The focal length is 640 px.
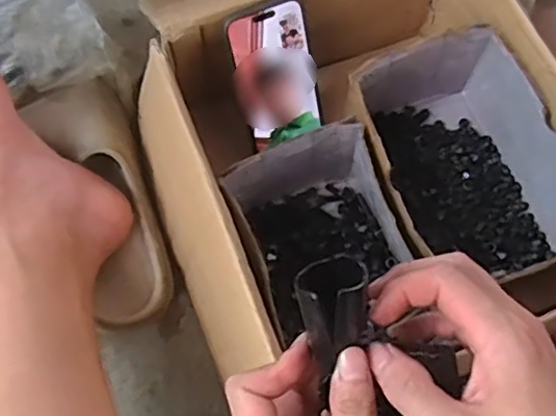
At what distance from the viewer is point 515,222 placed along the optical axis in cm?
58.3

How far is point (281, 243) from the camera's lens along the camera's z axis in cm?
58.3

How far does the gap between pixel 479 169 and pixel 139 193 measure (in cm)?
31.6

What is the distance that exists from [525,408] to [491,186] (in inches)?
13.60

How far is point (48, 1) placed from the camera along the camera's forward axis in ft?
1.941

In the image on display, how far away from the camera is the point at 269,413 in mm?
320

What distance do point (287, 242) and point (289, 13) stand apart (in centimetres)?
19.9

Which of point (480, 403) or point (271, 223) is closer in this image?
point (480, 403)

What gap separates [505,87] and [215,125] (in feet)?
0.879

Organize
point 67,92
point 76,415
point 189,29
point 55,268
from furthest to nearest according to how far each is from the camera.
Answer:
point 67,92
point 189,29
point 55,268
point 76,415

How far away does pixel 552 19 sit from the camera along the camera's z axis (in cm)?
62.9

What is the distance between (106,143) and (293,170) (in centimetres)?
15.8

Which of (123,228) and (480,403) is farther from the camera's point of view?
(123,228)

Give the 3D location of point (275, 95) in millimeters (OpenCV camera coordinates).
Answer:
(-2, -100, 561)

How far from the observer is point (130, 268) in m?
0.542

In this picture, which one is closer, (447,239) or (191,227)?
(191,227)

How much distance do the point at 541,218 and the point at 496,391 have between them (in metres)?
0.329

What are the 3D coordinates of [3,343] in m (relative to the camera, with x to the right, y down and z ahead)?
(-0.180, 0.089, 0.423)

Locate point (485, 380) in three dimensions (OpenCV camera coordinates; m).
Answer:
(0.097, 0.080, 0.298)

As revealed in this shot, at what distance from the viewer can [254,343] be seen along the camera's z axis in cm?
42.9

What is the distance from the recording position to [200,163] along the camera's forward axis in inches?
18.35

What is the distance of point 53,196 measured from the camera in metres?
0.484

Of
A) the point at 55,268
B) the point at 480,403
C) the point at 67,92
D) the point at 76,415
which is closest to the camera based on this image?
the point at 480,403
